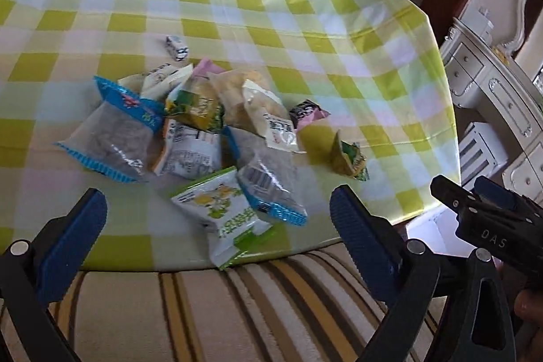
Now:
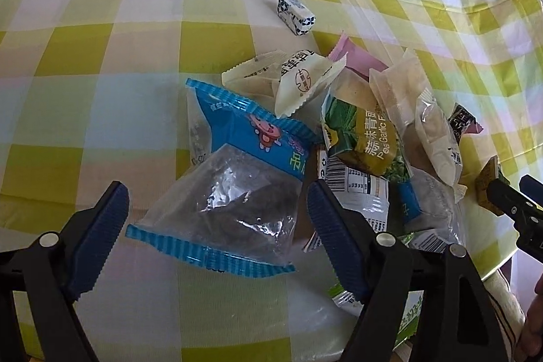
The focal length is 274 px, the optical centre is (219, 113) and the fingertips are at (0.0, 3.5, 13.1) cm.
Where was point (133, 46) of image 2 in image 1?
[69, 67]
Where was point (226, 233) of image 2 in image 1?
[104, 149]
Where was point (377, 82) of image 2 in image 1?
[214, 79]
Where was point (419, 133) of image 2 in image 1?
[246, 109]
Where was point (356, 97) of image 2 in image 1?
[199, 90]
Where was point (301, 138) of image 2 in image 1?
[154, 108]
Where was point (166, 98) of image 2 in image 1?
[86, 95]
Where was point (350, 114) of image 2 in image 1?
[189, 97]
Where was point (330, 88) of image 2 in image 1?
[181, 85]
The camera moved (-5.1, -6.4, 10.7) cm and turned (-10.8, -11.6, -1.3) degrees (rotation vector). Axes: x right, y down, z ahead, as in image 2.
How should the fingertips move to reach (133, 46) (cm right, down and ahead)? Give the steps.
Match in image 1: (69, 67)
Lens distortion: too large to triangulate
Depth: about 19.8 cm
Right of the camera: about -6.5 cm
Down from the camera: about -5.1 cm
Offset = (right, down, depth) - fingertips = (-6.5, -5.1, 19.8) - (0.0, 3.5, 13.1) = (-6.5, -8.6, 6.7) cm
Between the fingers? no
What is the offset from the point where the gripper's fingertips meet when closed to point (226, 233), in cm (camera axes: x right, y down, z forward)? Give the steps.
Match in image 1: (104, 149)
Lens distortion: small
Corrected for the turn = (104, 149) rotated by (10.8, 11.6, 1.3) degrees = (165, 95)
Disparity in y = 95 - 233 = -138 px
Pixels from centre = 95 - 113 = -18 px
Depth = (focal length * move down - pixels from centre * move ahead) / disparity = (274 * (-6.4) - (-18) * 10.7) / (-138) = (-1753.6 - (-192.6)) / (-138) = -1561 / (-138) = 11.3 cm
Right of the camera: about 0.3 cm
Down from the camera: about 5.3 cm
Offset = (right, down, depth) - fingertips = (0.3, 5.3, 11.3) - (0.0, 3.5, 13.1) = (0.3, 1.8, -1.8) cm
Between the fingers? maybe
